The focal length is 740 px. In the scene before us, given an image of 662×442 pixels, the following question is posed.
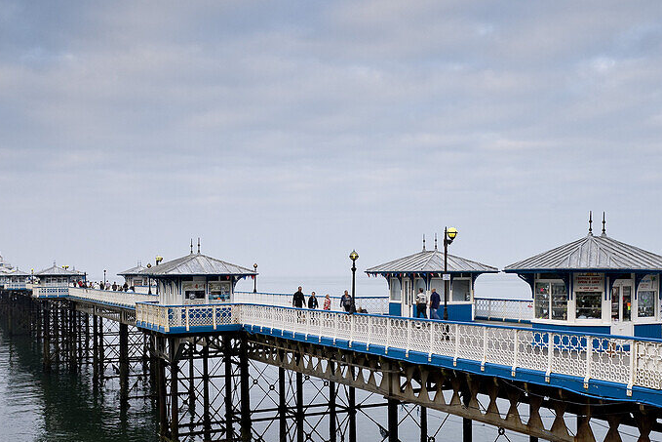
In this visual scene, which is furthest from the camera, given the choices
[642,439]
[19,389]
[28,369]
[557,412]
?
[28,369]

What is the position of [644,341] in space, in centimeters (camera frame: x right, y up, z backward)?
(510, -196, -1151)

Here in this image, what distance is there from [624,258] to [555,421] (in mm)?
4208

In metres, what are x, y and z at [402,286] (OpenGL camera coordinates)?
(2.47, -2.27, -25.21)

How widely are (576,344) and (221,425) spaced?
28.1 meters

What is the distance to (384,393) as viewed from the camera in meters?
19.4

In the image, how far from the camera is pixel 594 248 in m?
16.3

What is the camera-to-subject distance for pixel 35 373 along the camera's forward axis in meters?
60.5

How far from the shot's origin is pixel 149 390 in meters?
51.2

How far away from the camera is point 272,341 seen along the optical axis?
87.0ft

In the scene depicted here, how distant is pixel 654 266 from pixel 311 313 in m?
10.2

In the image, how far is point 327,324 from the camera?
2134cm

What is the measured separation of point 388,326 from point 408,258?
24.3 feet

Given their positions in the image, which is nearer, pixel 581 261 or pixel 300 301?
pixel 581 261

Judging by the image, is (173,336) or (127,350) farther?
(127,350)

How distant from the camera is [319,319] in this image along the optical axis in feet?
71.4

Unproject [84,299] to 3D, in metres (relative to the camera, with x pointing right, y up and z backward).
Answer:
(-18.72, -6.01, -58.44)

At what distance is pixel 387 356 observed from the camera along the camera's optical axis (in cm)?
1809

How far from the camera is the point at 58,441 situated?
37967 mm

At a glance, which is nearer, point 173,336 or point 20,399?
point 173,336

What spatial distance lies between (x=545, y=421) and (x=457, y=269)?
1723 cm

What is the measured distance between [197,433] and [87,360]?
38.4m

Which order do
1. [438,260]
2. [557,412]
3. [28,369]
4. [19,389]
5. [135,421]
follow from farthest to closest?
[28,369] → [19,389] → [135,421] → [438,260] → [557,412]
